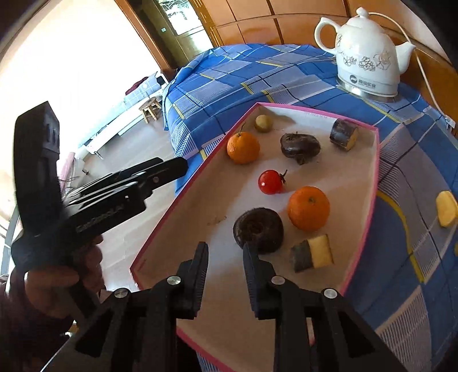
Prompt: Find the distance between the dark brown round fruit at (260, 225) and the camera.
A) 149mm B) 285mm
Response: A

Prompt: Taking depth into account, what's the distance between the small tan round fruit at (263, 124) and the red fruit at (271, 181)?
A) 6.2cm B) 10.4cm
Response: B

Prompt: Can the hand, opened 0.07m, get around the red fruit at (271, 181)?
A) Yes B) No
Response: A

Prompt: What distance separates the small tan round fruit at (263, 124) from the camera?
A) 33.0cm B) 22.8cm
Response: B

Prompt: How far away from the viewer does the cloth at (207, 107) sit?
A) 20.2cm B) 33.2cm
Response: B

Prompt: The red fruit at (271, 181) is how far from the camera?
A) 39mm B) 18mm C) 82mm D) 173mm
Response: D

